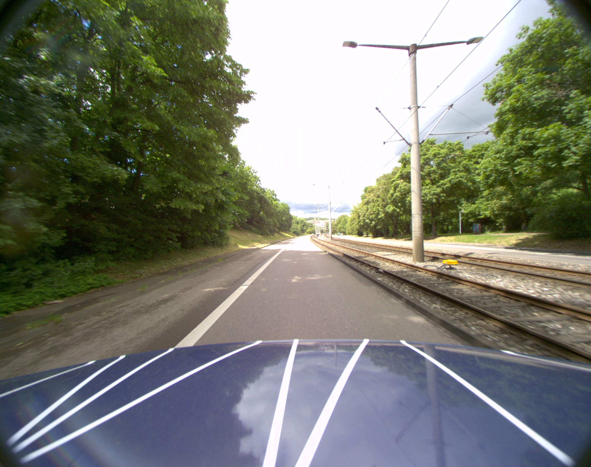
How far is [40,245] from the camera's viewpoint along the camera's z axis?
4.45 m

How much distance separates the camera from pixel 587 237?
12902mm

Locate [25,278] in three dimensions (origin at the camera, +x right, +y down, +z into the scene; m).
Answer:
(-6.35, 1.00, 4.87)

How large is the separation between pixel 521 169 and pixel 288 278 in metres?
12.1

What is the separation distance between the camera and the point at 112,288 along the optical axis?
21.3 ft

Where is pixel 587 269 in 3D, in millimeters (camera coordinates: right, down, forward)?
(9365, 1094, 6670)

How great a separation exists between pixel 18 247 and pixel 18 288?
2.93 ft

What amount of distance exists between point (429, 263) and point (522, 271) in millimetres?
3130

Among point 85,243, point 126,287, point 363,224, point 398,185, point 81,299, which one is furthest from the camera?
point 363,224

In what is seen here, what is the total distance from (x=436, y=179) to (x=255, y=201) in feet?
98.2

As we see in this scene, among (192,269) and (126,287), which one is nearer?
(126,287)

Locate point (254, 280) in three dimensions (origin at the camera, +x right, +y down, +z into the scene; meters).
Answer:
(-1.57, 1.68, 7.76)

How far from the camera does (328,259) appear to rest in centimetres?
1284

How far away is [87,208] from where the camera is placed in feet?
23.5

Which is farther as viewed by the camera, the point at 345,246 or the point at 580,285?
the point at 345,246

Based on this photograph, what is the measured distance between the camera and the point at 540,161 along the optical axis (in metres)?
10.3

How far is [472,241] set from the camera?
2035 centimetres

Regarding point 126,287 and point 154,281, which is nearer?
point 126,287

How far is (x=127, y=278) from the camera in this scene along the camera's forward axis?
301 inches

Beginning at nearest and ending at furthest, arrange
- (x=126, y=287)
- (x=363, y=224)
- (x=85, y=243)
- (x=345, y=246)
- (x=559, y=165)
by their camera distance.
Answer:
(x=126, y=287)
(x=85, y=243)
(x=559, y=165)
(x=345, y=246)
(x=363, y=224)

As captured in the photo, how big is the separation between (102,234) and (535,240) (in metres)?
25.6

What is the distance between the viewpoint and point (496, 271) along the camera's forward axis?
7903 mm

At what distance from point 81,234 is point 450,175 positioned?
3205 cm
